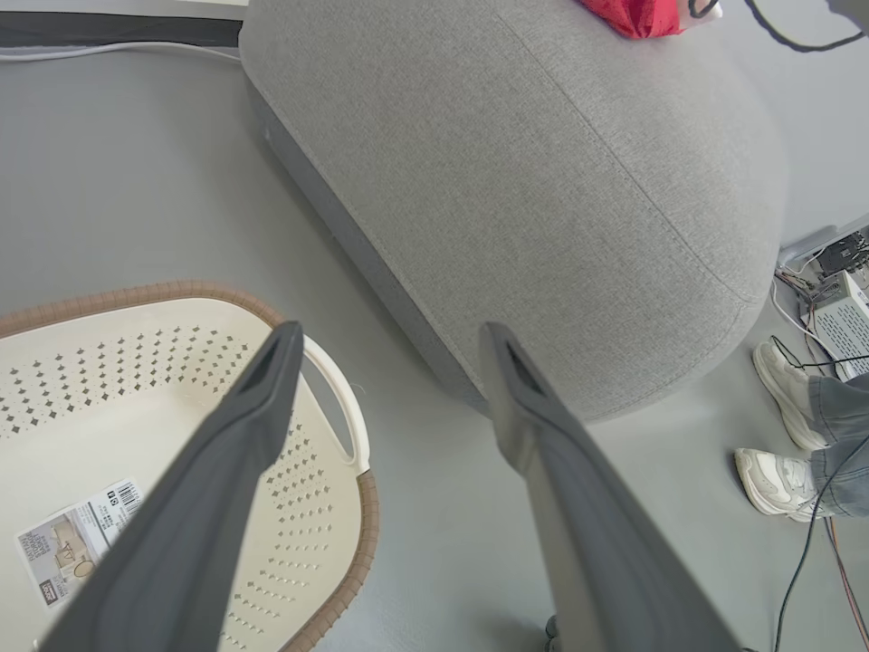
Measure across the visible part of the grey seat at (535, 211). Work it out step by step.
True size ≈ 45.0 cm
Endpoints: (316, 211), (783, 211)
Size in pixels = 783 − 316 = 467 px
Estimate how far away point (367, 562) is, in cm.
26.8
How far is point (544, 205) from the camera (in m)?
0.33
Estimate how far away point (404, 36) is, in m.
0.35
